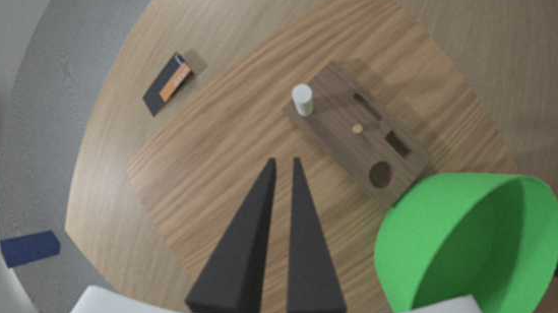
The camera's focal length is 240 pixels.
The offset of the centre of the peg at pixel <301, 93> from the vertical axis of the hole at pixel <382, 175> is 12 cm.
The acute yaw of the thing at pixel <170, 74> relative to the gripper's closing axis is 41 degrees.
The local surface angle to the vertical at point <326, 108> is 90 degrees.
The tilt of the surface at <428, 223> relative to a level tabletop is 90 degrees.
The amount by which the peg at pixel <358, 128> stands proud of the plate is 1 cm.
